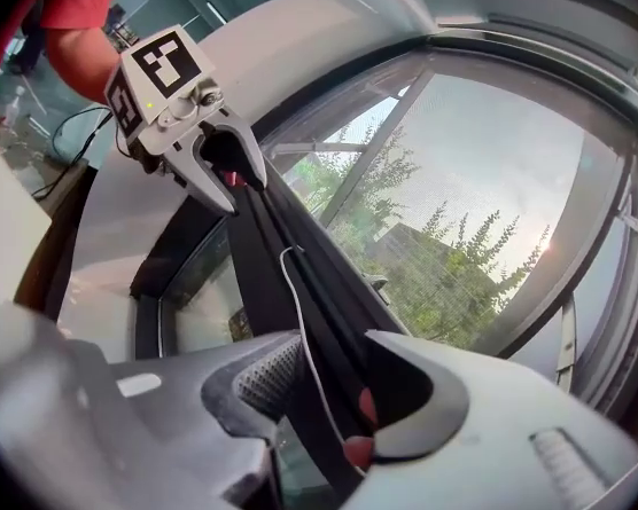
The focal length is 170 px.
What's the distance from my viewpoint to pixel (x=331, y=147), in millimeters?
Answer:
476 millimetres or so.
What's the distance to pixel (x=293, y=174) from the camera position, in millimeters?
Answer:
About 503 millimetres from the camera.
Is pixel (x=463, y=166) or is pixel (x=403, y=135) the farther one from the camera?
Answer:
Pixel (x=403, y=135) is farther.
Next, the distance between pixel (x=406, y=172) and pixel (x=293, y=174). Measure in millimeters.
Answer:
347 millimetres or so.
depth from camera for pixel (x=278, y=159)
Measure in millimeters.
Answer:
Approximately 440 millimetres.
